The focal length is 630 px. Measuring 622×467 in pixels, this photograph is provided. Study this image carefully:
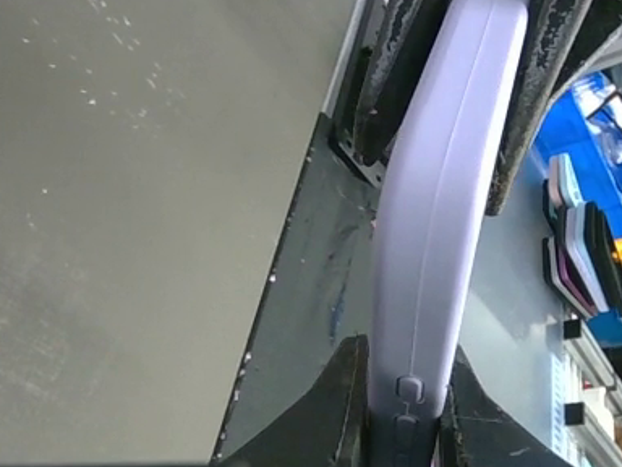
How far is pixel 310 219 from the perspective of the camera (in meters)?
0.432

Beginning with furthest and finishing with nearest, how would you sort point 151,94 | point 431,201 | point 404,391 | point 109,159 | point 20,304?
point 151,94, point 109,159, point 20,304, point 404,391, point 431,201

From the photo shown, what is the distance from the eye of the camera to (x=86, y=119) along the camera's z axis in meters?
0.314

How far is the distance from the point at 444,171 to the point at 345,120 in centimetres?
42.6

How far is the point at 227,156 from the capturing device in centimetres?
38.5

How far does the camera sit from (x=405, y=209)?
7.1 cm

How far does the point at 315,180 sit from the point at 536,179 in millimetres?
539

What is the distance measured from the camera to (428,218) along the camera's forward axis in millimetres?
71

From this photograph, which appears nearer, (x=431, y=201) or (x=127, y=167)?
(x=431, y=201)

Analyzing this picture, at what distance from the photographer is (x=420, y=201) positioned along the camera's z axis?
0.230ft

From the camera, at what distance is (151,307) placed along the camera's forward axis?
314 mm

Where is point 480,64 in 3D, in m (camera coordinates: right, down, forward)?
(0.022, -0.022, 0.080)

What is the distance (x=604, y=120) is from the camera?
3.342ft

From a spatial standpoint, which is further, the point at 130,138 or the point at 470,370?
the point at 130,138

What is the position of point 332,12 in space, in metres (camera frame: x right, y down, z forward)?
(0.019, -0.181, 0.533)

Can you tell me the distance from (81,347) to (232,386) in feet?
0.289

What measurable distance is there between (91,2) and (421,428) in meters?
0.303

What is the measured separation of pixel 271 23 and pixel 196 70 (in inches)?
3.82

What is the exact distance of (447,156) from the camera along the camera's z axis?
0.070 metres

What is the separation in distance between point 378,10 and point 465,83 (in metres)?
0.540

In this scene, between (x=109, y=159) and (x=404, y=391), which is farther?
(x=109, y=159)

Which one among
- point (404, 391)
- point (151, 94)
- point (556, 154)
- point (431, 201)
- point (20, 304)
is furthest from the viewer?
point (556, 154)

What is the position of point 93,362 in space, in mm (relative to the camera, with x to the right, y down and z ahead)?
(-93, 56, 283)
